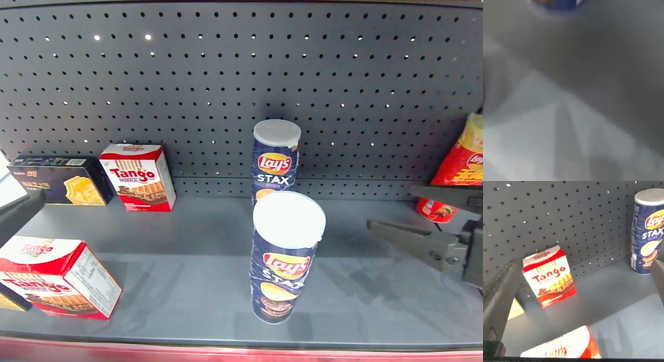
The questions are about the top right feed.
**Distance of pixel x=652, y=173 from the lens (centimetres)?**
It's 31.7 centimetres away.

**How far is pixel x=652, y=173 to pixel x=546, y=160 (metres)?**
approx 0.094 metres

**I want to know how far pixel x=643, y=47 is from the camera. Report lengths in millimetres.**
Estimated at 374 millimetres.

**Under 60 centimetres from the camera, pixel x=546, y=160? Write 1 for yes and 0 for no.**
1

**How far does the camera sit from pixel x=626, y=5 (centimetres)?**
That's 39.6 centimetres.

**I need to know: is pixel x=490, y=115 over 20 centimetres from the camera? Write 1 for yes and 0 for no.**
1

